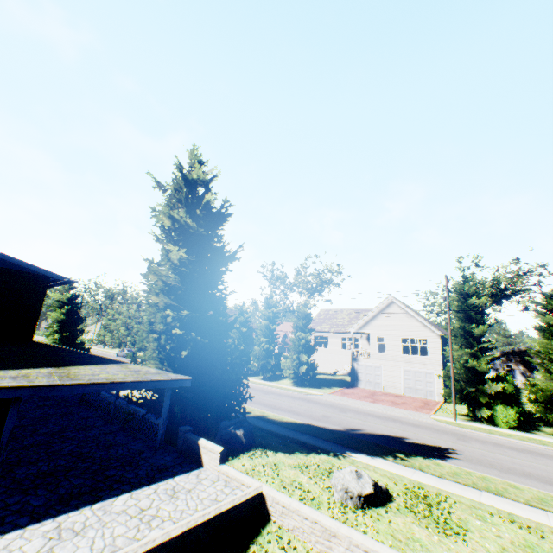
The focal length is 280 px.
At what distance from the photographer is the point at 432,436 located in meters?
17.3

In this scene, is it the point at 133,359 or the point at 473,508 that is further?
the point at 133,359

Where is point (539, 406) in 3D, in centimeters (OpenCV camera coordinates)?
(1939, 958, 2038)

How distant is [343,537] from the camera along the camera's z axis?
7.05 meters

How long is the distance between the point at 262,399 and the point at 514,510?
1783 centimetres

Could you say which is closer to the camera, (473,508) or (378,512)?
(378,512)

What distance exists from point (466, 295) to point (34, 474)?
30604mm

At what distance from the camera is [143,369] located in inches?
483

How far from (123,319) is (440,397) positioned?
214 feet

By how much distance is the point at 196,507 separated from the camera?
26.3ft

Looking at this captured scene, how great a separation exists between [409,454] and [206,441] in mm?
9853

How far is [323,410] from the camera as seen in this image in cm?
2188

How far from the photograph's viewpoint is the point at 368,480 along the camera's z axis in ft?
30.8

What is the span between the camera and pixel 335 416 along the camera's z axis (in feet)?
67.4

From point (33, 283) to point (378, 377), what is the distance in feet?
108

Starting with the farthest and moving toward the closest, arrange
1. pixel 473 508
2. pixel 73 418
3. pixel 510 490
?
pixel 73 418
pixel 510 490
pixel 473 508

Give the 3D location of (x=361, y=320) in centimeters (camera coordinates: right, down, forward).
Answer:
(1090, 570, 3541)

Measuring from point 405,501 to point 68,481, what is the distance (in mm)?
11010

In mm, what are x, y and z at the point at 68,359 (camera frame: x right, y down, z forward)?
(-8502, 3376, 11312)

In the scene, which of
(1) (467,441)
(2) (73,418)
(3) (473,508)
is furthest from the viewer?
(1) (467,441)

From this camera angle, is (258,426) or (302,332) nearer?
(258,426)

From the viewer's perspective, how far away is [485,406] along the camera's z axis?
2286 centimetres

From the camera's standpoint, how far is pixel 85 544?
6.29m
